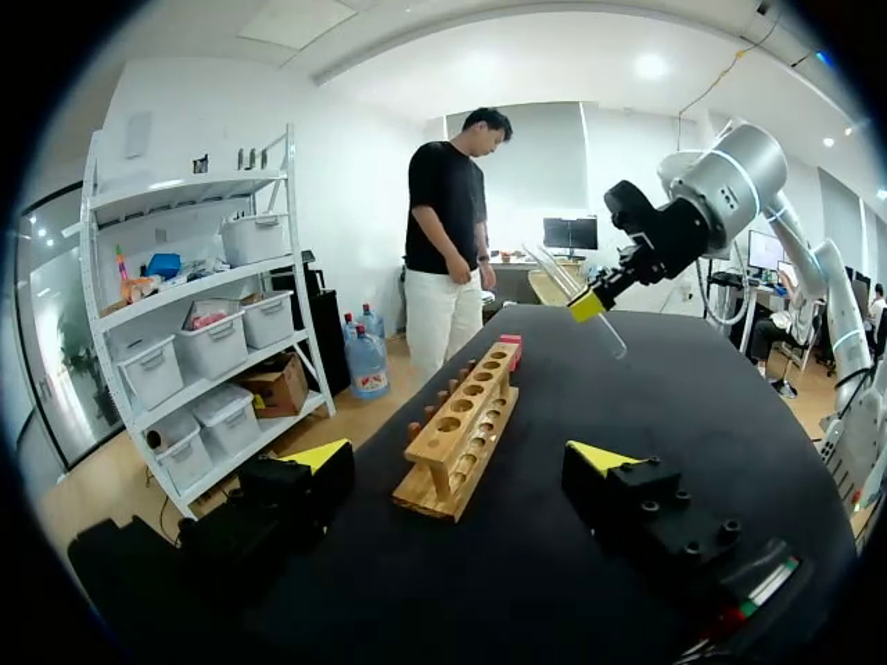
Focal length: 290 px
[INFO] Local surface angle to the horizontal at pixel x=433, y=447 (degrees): 2
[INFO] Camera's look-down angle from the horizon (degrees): 19
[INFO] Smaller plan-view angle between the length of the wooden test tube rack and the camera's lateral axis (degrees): 63
